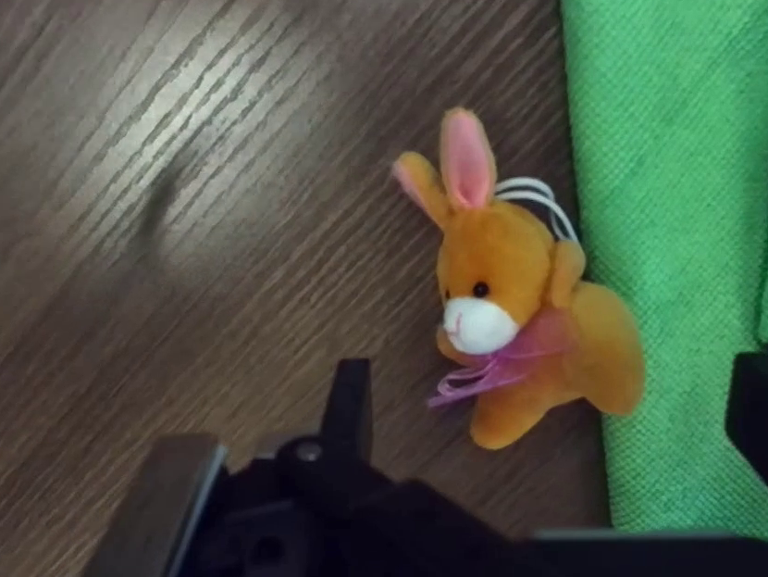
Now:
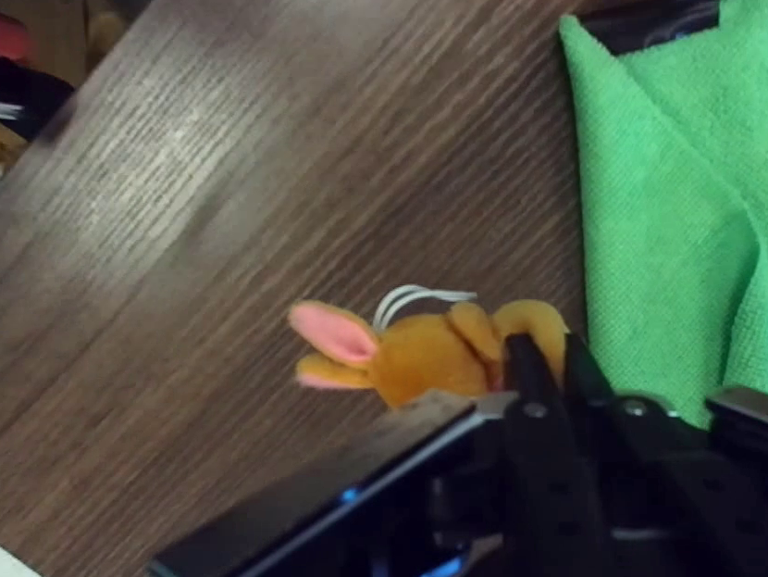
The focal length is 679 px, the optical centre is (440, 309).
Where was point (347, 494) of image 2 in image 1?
on the gripper
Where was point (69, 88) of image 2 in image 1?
out of view
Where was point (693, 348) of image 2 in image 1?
[728, 193]
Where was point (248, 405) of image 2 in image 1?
[125, 281]
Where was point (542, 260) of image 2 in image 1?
[509, 71]
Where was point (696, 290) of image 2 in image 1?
[731, 105]
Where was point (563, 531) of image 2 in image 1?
on the gripper
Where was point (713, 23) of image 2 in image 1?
out of view
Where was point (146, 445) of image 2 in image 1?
[3, 336]
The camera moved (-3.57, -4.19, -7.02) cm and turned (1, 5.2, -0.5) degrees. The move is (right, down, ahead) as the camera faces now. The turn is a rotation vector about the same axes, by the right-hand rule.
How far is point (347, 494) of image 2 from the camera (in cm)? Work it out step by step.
In image 1: it moves with the camera, so can't triangulate
Estimated depth ≈ 9.8 cm
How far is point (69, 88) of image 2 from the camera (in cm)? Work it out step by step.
In image 1: out of view, so can't triangulate
Estimated depth ≈ 28.0 cm
